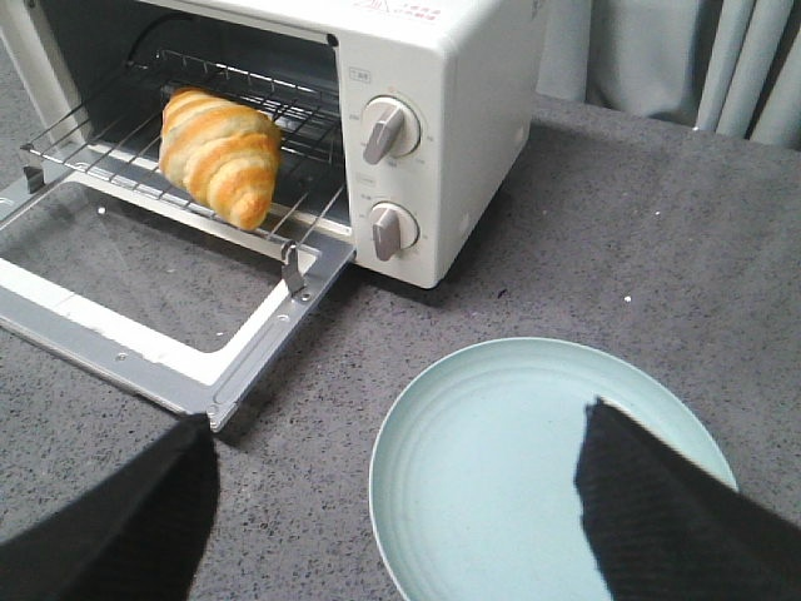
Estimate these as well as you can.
What's the range from the camera to the bread? Round it.
Answer: 40 centimetres
what depth is the plate at
Round it.
Answer: 36 centimetres
the bread, width
Round it.
Answer: 8 centimetres
Find the distance between the plate near (499, 476) and the bread near (222, 153). Round it.
Answer: 26 centimetres
